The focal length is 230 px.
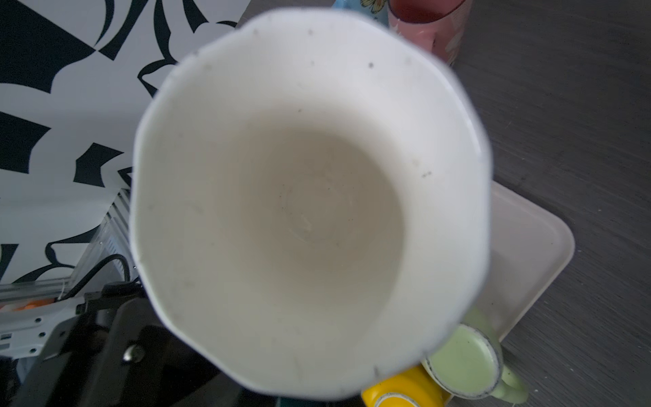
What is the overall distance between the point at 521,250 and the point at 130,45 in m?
0.723

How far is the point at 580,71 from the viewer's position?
0.903 feet

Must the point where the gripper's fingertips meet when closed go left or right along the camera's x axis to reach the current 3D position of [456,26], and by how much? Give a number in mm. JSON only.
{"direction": "right", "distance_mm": 158}

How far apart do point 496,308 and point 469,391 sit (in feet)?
0.409

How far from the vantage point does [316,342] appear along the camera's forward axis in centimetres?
7.0

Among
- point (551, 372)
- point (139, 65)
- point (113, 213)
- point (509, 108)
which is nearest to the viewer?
point (551, 372)

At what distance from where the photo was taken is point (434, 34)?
0.777ft

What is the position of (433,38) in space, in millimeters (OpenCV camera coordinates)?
(127, -162, 237)

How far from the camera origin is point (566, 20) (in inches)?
11.30

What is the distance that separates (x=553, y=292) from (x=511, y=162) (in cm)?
14.8

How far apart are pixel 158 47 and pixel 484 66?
0.605 m

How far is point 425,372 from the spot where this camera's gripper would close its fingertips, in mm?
210

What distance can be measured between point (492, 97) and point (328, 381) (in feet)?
1.267

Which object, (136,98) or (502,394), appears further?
(136,98)

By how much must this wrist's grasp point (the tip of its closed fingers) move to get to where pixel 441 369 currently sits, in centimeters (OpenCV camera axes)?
(11.7, 8.5, 10.7)

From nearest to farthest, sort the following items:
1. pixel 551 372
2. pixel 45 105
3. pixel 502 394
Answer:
pixel 502 394 < pixel 551 372 < pixel 45 105

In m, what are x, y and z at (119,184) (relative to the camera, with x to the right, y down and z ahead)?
(-0.487, -0.052, 0.582)

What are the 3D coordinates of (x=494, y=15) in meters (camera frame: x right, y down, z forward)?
(0.256, -0.248, 0.317)

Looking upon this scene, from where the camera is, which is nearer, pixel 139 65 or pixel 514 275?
pixel 514 275

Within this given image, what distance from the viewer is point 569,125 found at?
0.892ft

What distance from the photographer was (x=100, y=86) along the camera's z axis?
0.453 m

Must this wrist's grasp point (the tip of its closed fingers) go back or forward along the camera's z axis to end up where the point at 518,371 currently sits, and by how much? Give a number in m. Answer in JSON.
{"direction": "forward", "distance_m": 0.166}

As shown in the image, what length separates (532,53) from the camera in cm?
29.5

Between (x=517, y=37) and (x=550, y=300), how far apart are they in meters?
0.313

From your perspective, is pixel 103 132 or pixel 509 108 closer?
pixel 509 108

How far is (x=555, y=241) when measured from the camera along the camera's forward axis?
0.852ft

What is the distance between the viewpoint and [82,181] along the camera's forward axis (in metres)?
0.520
